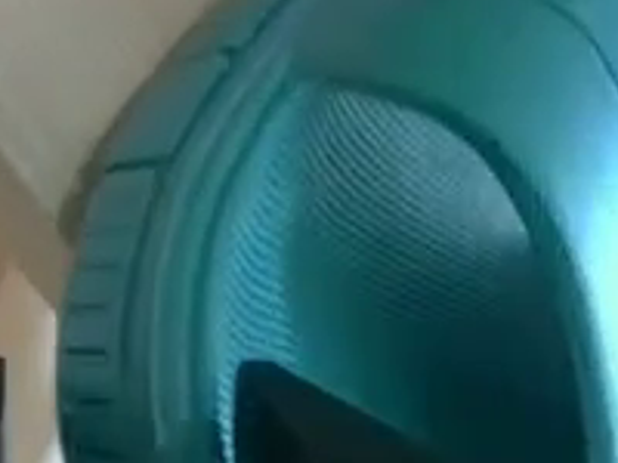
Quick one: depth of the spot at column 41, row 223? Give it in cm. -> 12.4 cm, roughly.
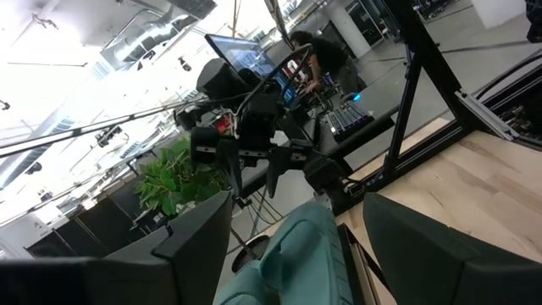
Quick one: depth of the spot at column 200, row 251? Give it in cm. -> 7.3 cm, roughly.
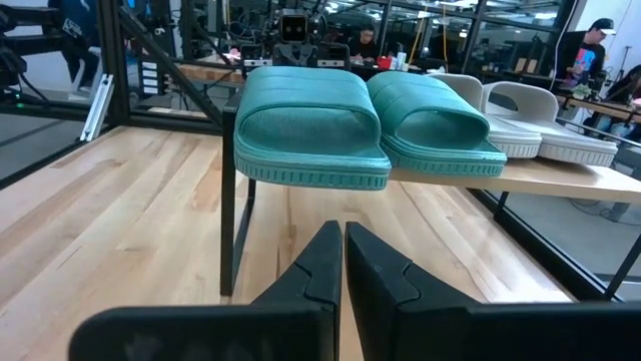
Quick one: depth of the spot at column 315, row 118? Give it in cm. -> 22.3 cm, roughly.
